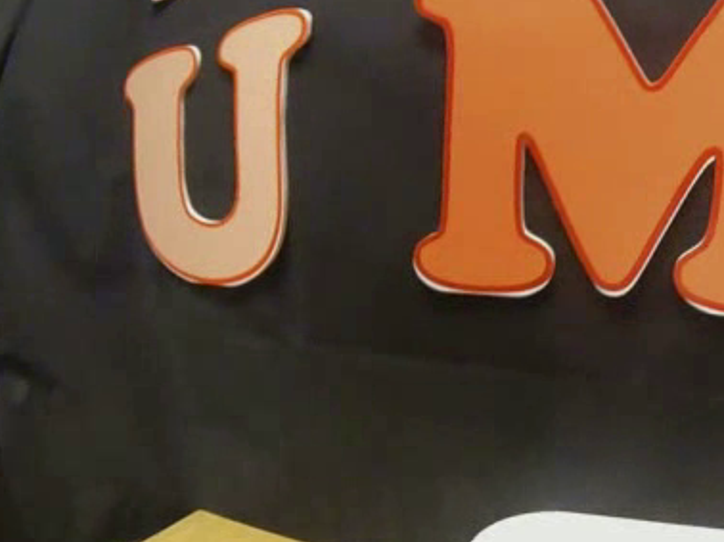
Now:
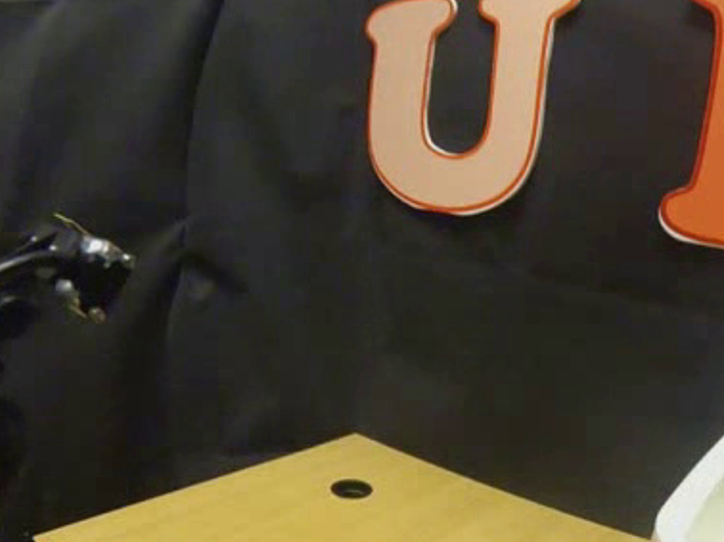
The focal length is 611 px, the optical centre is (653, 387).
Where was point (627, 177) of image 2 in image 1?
[381, 226]
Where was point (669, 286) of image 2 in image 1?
[447, 339]
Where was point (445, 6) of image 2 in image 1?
[189, 58]
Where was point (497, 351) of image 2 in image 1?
[297, 420]
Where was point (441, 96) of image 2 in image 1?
[196, 158]
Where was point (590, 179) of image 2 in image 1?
[347, 232]
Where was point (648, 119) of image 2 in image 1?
[389, 158]
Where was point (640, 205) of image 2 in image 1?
[398, 256]
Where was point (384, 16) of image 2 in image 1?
[138, 76]
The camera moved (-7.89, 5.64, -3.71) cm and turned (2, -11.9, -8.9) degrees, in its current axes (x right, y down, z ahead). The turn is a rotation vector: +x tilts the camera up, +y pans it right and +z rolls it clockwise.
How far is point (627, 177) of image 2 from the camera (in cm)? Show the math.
In image 1: (381, 226)
Lens distortion: too large to triangulate
Estimated depth ≈ 52.3 cm
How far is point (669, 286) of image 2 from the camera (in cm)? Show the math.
In image 1: (447, 339)
Lens distortion: too large to triangulate
Estimated depth ≈ 55.2 cm
